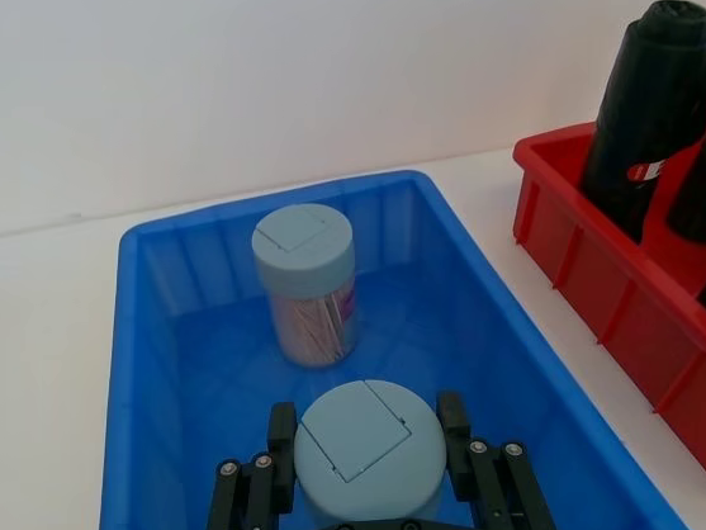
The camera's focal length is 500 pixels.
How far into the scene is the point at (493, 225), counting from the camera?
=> 14.7 inches
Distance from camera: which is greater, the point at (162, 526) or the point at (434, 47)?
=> the point at (434, 47)
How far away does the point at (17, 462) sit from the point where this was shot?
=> 9.9 inches
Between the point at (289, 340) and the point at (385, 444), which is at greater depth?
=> the point at (289, 340)
